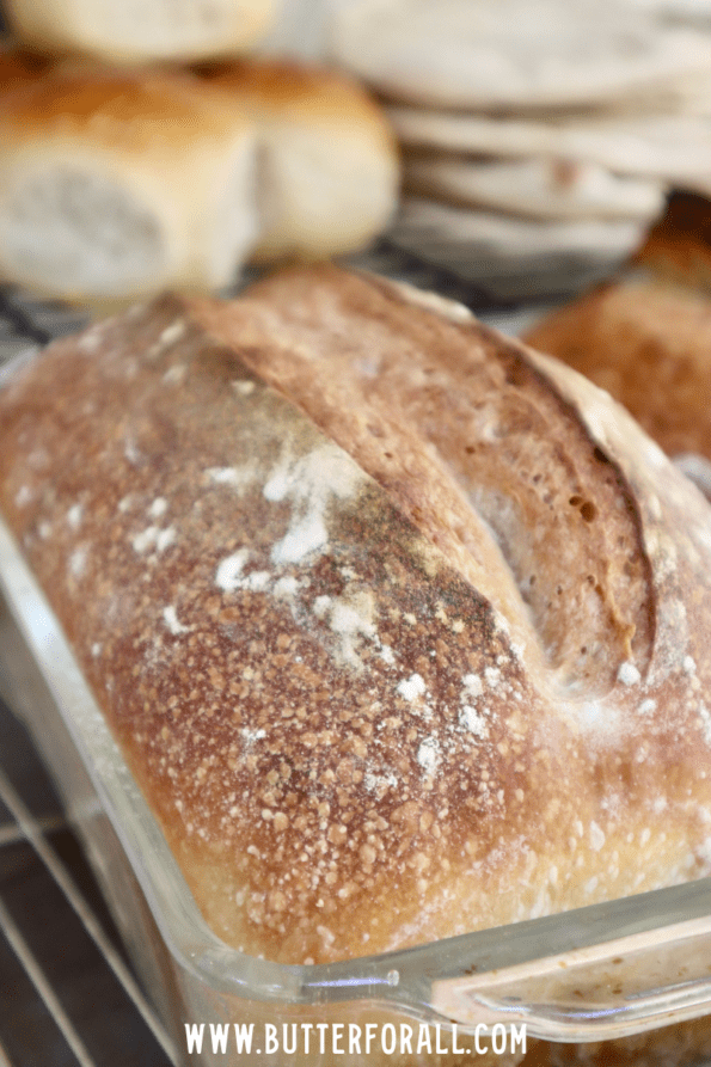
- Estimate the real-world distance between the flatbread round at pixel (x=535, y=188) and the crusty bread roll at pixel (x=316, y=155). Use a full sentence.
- The 3D distance between the flatbread round at pixel (x=535, y=188) and the crusty bread roll at pixel (x=316, y=155) comes to 3.6 inches.
